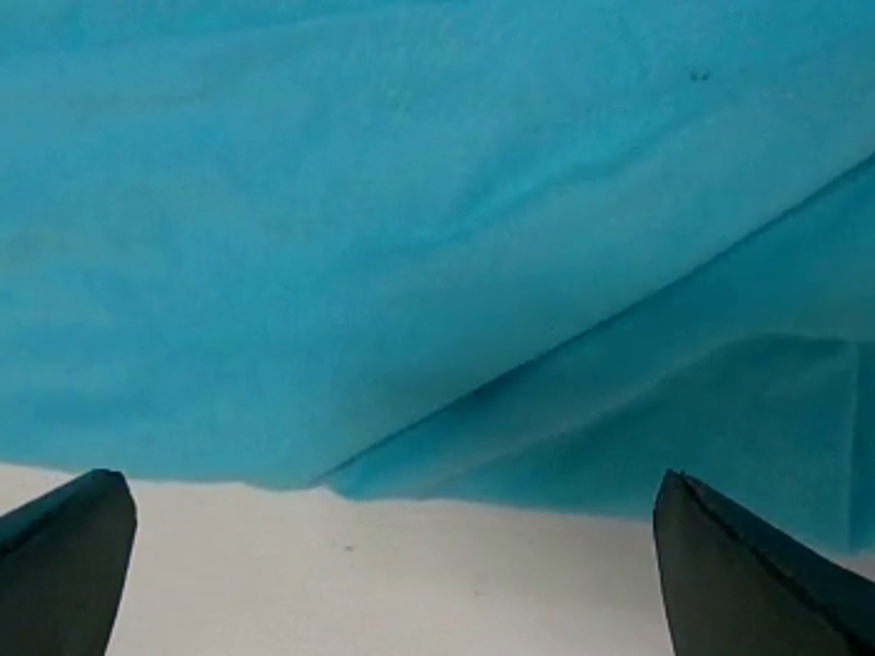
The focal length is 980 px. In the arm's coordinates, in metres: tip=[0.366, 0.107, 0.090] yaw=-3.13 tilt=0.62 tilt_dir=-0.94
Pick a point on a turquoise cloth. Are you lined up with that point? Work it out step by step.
Turquoise cloth: at (537, 138)
Going straight down, the gripper lands at: (538, 337)
Gap right in the image ~ -0.002 m
Gap up in the image ~ 0.042 m
Image right, in the arm's axes = (cos(yaw), sin(yaw)) = (cos(-3.13), sin(-3.13)) = (-1.000, -0.012)
Image up, in the arm's axes = (-sin(yaw), cos(yaw)) = (0.012, -1.000)
Move = gap right * image right + gap up * image up = -0.002 * (-1.000, -0.012) + 0.042 * (0.012, -1.000) = (0.003, -0.042) m
Target = tip + move = (0.366, 0.107) + (0.003, -0.042) = (0.369, 0.065) m
Distance to move = sqrt(0.003**2 + (-0.042)**2) = 0.042 m
Lined up (within 0.02 m)? 0.042 >= 0.02, so no
